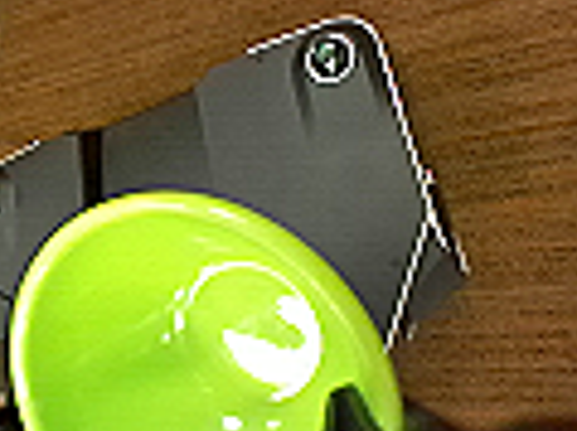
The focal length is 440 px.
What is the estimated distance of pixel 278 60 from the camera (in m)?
0.490

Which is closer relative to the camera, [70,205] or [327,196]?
[327,196]

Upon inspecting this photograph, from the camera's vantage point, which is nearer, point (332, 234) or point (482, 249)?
point (332, 234)

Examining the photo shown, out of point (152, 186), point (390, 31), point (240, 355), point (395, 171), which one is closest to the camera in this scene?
point (240, 355)

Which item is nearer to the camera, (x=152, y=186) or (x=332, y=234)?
(x=332, y=234)

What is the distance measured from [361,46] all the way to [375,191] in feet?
0.502

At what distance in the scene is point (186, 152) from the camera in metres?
0.572

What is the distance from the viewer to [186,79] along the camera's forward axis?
83.9 centimetres

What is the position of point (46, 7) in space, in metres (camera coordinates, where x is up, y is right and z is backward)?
(0.459, -0.530, -0.977)

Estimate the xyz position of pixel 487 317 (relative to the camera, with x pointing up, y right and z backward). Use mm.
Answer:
(-155, 302, -655)

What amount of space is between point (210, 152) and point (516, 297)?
49.0 centimetres

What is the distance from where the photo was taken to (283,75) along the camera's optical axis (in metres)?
0.480

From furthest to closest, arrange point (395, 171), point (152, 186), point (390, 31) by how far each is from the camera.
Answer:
point (390, 31) > point (152, 186) > point (395, 171)

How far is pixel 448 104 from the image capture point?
664 mm

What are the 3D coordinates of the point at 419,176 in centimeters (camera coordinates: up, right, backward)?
(3.7, 12.6, -41.6)

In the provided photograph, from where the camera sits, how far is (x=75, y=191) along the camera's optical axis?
1.988 ft

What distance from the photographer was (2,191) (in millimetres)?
651

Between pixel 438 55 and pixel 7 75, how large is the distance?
948 millimetres

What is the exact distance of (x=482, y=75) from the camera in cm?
65.6

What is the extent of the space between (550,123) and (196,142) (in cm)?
50.3

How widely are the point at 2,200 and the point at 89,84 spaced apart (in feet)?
1.238

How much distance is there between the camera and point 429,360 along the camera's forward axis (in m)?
0.681

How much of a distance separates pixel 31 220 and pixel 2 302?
119 mm
